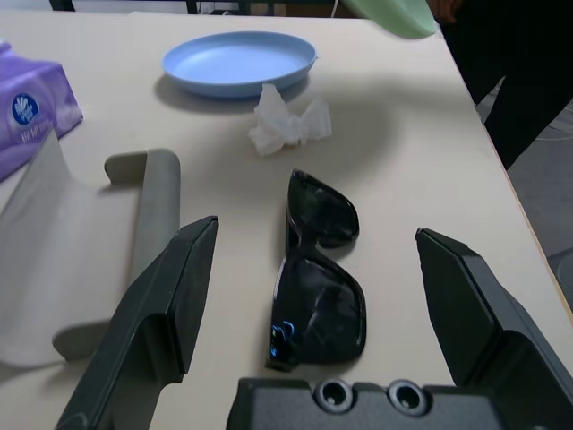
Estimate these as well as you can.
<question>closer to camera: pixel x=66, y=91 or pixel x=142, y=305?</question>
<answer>pixel x=142, y=305</answer>
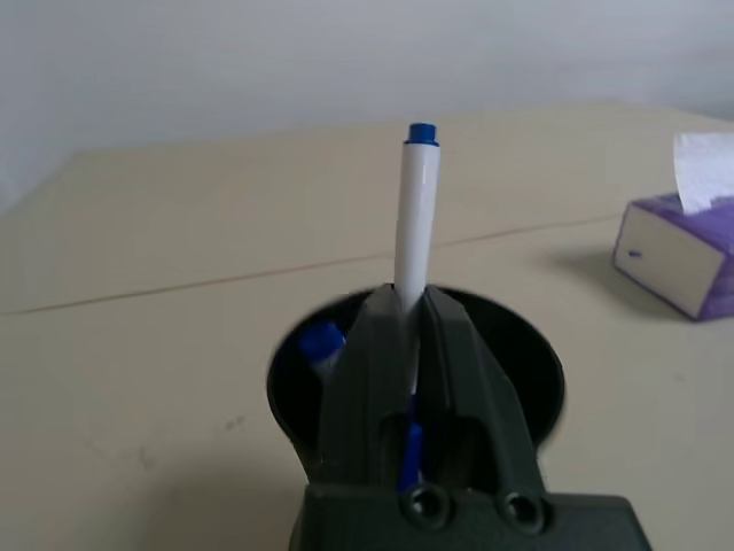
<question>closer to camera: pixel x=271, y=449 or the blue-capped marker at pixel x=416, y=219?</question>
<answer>the blue-capped marker at pixel x=416, y=219</answer>
